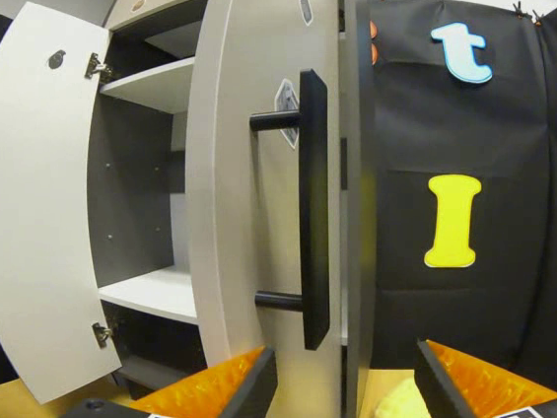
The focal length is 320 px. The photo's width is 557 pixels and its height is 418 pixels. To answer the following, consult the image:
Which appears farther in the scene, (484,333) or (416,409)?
(484,333)

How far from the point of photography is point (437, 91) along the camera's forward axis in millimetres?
814

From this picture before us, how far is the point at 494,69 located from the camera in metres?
0.759

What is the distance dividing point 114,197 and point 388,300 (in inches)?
30.86

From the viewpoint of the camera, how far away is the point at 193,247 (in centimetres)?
13.1

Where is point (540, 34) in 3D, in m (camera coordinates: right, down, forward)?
(0.931, -0.765, 0.685)

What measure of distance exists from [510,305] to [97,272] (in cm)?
112.2

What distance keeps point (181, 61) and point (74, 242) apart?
41.5 cm

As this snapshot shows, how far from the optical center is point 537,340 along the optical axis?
673 mm

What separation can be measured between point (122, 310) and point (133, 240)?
180mm

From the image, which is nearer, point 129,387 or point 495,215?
point 129,387

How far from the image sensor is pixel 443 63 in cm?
81.0

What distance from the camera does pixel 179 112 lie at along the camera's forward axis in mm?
777

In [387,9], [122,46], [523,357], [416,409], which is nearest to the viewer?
[416,409]

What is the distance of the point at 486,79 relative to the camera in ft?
2.513

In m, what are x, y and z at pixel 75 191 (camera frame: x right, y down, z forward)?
(-0.396, -0.036, 0.514)

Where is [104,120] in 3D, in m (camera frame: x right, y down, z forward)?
(-0.381, -0.206, 0.573)

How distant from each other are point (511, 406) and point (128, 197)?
73.4cm

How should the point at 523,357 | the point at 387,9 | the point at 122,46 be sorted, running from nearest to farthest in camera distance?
the point at 122,46 → the point at 523,357 → the point at 387,9

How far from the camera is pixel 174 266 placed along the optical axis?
77.4 centimetres

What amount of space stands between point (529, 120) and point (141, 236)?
1179 mm

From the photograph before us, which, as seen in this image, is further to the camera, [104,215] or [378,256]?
[378,256]

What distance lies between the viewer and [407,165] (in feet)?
2.733
